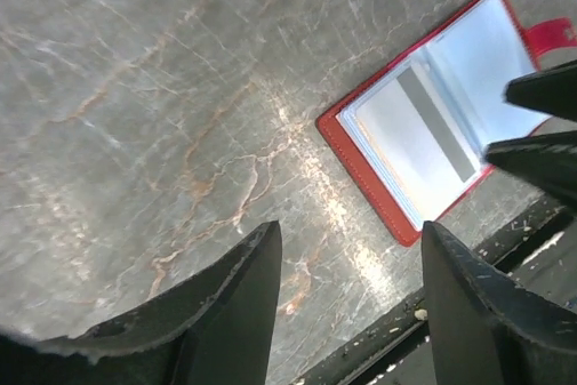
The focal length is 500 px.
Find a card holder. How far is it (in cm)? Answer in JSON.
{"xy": [408, 130], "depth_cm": 31.2}
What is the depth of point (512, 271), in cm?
37.1
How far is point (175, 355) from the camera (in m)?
0.06
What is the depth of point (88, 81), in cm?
24.9
